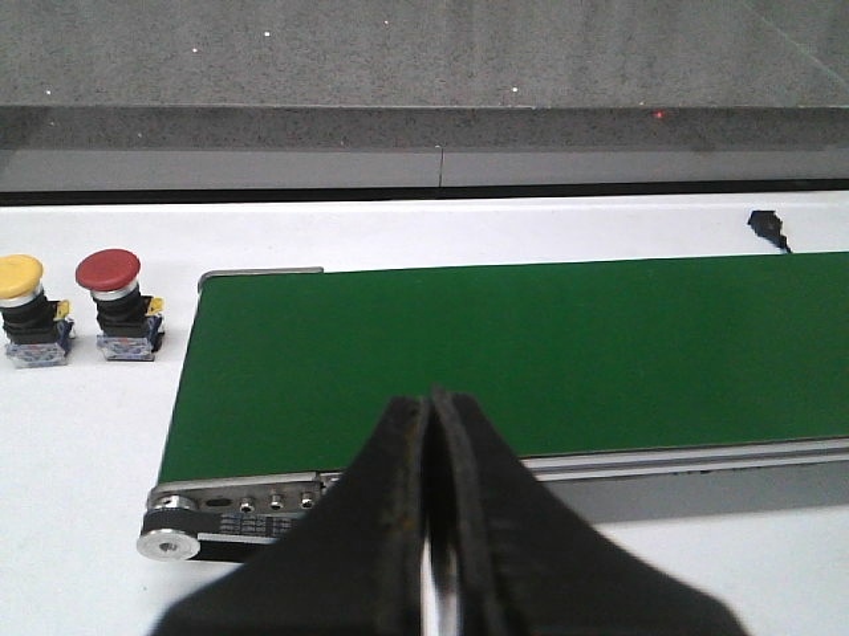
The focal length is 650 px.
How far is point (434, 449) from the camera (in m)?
0.112
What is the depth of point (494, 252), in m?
0.561
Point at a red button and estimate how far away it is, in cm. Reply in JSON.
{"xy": [108, 270], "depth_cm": 41.4}
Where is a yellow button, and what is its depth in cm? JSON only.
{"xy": [21, 270], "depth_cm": 41.2}
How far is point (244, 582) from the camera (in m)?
0.062
